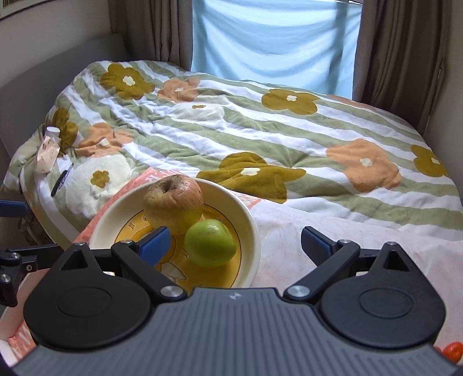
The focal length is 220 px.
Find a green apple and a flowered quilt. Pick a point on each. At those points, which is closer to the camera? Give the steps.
Green apple: at (209, 243), depth ≈ 20.0 cm
Flowered quilt: at (332, 156), depth ≈ 66.7 cm
Comparison: 20.0 < 66.7
Closer: green apple
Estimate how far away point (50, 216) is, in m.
0.53
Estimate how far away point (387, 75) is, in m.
0.92
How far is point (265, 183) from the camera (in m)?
0.57
